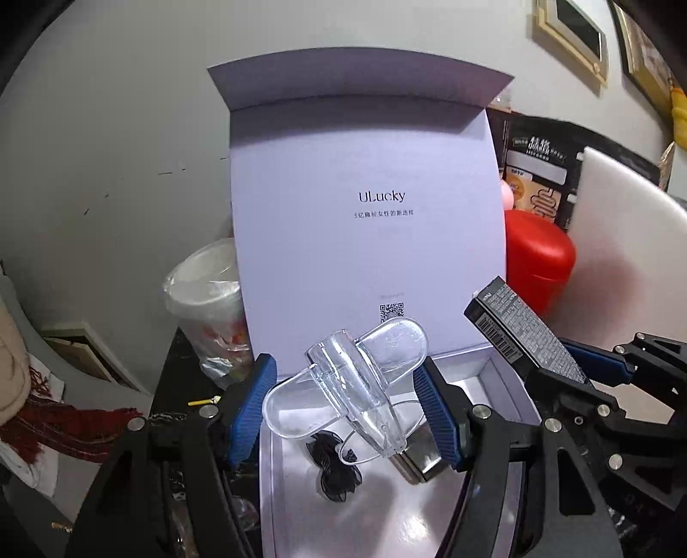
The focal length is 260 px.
[request] is the spot at (263, 509) more distant from the lens than the spot at (168, 137)
[reply] no
[request] Please report the distance between the lens and the spot at (366, 294). (in m) Leave out the unit.
[reply] 0.197
[request] Which is more close to camera, the spot at (506, 292) or the spot at (323, 371)?
[reply] spot at (323, 371)
[request] Taking 0.3 metres as the threshold, is the spot at (479, 298) beyond it from the camera?
[reply] no
[request] What's the z-distance of the spot at (541, 222) from the camera? (in m) Leave out the unit.
[reply] 0.211
